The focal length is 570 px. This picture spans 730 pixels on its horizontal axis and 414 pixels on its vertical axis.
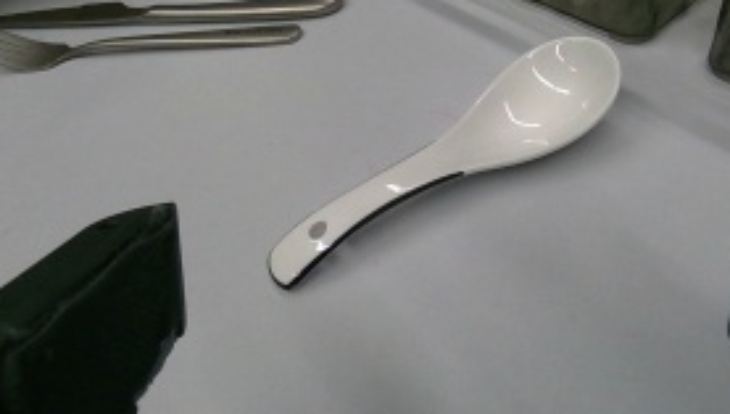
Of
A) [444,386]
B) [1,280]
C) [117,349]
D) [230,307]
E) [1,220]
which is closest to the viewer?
[117,349]

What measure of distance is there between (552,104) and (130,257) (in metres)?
0.163

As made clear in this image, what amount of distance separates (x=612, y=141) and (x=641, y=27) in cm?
5.9

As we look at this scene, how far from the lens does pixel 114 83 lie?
28.4 centimetres

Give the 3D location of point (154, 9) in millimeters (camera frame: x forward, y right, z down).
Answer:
(315, -115, -108)

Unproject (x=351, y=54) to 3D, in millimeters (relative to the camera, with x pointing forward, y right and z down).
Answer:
(256, -6, -69)

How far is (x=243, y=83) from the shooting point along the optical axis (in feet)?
0.853

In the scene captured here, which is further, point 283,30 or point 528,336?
point 283,30

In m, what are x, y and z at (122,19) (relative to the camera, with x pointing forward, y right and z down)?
(0.318, -0.133, -0.103)

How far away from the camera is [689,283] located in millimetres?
153

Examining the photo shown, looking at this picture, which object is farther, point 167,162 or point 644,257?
point 167,162

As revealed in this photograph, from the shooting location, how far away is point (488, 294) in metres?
0.165

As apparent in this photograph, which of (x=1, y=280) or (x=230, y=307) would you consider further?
(x=1, y=280)

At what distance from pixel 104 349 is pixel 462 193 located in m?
0.140

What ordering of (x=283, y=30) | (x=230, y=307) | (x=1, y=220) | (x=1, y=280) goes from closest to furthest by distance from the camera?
(x=230, y=307) < (x=1, y=280) < (x=1, y=220) < (x=283, y=30)

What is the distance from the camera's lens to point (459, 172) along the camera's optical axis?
18.3 cm

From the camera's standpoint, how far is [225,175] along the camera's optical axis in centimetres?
22.2

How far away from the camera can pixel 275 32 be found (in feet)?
0.904

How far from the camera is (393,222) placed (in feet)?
0.622

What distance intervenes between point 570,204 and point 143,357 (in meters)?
0.141

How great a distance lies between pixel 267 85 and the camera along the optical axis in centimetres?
25.4

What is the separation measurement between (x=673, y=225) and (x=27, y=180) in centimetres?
24.8

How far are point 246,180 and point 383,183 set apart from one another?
0.059 metres
